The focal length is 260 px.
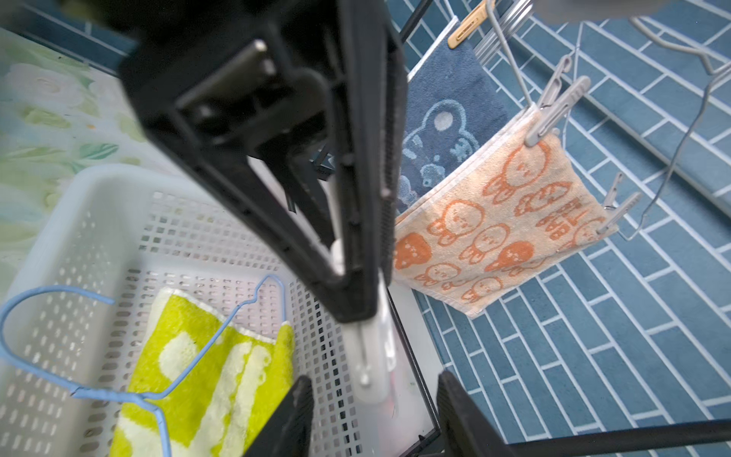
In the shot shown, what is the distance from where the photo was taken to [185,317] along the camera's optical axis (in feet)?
0.86

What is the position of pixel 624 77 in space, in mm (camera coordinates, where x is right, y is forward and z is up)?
(456, 457, 266)

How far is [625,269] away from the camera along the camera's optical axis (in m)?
0.42

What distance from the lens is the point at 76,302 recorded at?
0.20 m

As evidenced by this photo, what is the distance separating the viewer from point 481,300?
0.40m

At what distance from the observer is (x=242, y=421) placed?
270 mm

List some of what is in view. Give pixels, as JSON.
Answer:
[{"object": "blue hanger", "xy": [200, 356]}]

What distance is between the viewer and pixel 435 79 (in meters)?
0.34

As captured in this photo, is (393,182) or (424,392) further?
(424,392)

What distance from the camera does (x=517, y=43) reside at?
59.2cm

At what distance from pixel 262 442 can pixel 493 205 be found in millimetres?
294

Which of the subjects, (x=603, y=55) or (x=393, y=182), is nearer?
(x=393, y=182)

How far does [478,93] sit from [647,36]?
1.233 ft

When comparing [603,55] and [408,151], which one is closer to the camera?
[408,151]

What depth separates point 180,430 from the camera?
0.735 feet

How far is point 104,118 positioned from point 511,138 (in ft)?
1.75

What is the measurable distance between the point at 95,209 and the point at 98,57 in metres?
0.39

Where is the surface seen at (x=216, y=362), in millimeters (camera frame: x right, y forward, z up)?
(-165, 277, -127)
